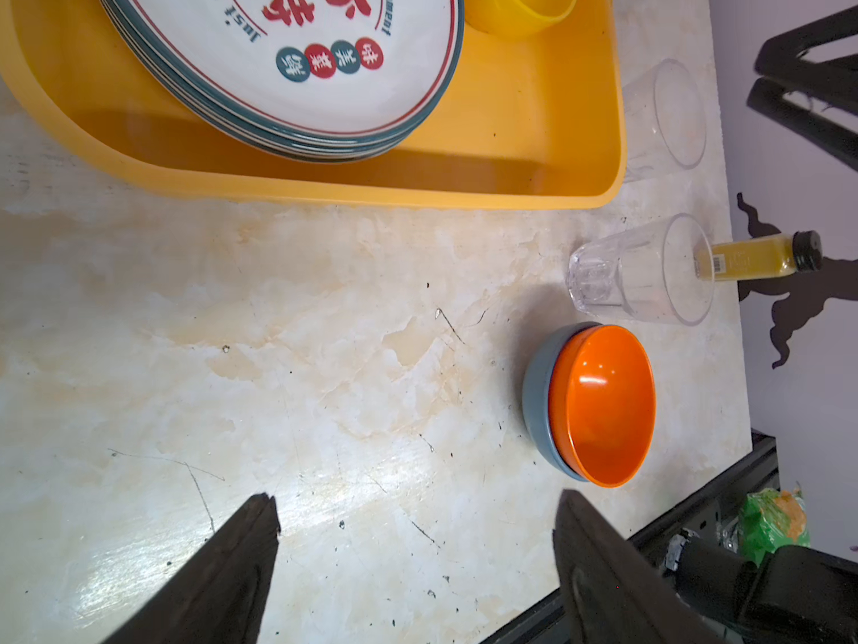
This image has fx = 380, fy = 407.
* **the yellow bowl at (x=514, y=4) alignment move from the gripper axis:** Right: 7 centimetres, up: 14 centimetres
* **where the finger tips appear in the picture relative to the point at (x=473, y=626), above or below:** Above
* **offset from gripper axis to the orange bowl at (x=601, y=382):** Right: 17 centimetres, down: 12 centimetres
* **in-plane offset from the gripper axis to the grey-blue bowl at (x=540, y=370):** Right: 10 centimetres, down: 9 centimetres
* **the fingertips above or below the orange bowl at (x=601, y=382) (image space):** Below
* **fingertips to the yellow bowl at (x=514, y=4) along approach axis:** 25 centimetres
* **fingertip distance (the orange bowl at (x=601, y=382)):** 29 centimetres
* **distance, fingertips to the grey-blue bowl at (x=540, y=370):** 22 centimetres
